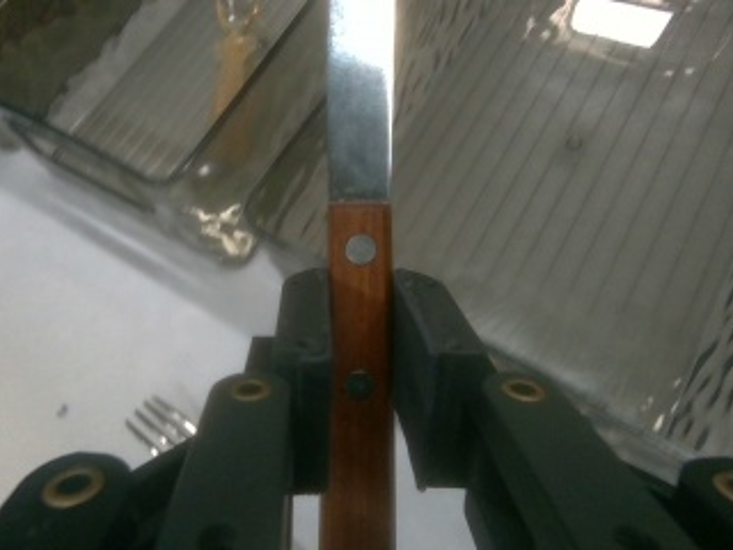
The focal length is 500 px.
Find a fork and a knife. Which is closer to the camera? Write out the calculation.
Fork: pixel (159, 425), depth ≈ 21.7 cm
Knife: pixel (358, 498), depth ≈ 8.6 cm
Depths: 8.6 < 21.7
Closer to the camera: knife
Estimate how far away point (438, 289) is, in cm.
8.9
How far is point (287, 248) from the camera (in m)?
0.158
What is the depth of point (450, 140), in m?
0.242
